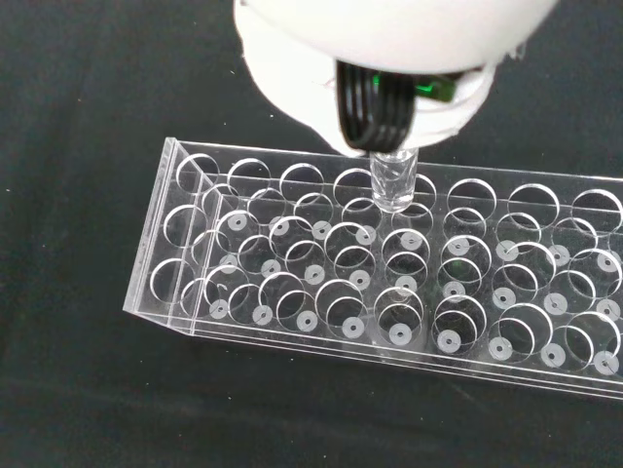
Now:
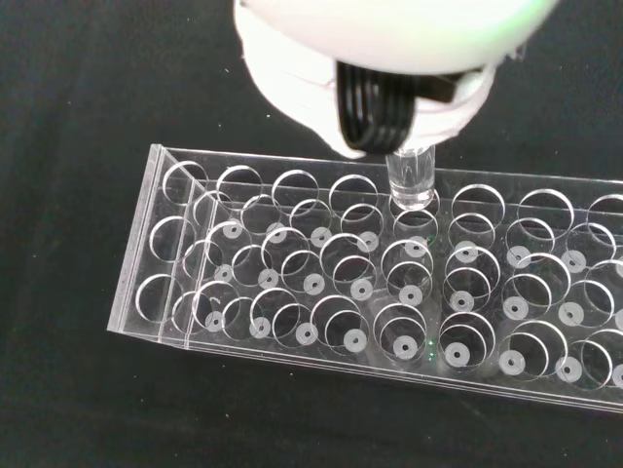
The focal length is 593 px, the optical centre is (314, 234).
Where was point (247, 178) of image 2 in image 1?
[256, 171]
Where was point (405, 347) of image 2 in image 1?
[400, 334]
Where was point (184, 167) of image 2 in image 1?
[195, 160]
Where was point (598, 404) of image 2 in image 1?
[580, 388]
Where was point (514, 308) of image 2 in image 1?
[502, 298]
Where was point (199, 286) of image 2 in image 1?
[205, 273]
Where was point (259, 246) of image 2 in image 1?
[265, 236]
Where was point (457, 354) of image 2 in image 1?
[448, 341]
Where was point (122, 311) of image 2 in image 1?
[137, 292]
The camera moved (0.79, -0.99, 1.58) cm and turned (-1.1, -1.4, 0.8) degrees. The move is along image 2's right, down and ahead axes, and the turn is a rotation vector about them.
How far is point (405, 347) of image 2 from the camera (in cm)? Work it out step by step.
Same point in image 1: (400, 334)
Lens distortion: small
With the camera's turn undone = (400, 334) rotated by (1.1, 1.4, -0.8) degrees = (416, 321)
Parallax in y = 321 - 347 = -26 px
Pixels from centre = 321 - 234 = 87 px
Depth = (focal length · move down - pixels from centre · move ahead) / parallax = (593 · (-0.99) - 87 · 1.58) / (-26) = (-587.07 - 137.46) / (-26) = -724.53 / (-26) = 27.9 cm
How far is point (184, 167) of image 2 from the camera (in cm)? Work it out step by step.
Same point in image 1: (195, 160)
Lens distortion: small
With the camera's turn undone = (195, 160) rotated by (1.1, 1.4, -0.8) degrees = (209, 150)
Parallax in x = 209 - 184 = 25 px
Pixels from centre = 209 - 314 = -105 px
Depth = (focal length · move right - pixels from centre · move ahead) / parallax = (593 · 0.79 - (-105) · 1.58) / 25 = (468.47 - (-165.9)) / 25 = 634.37 / 25 = 25.4 cm
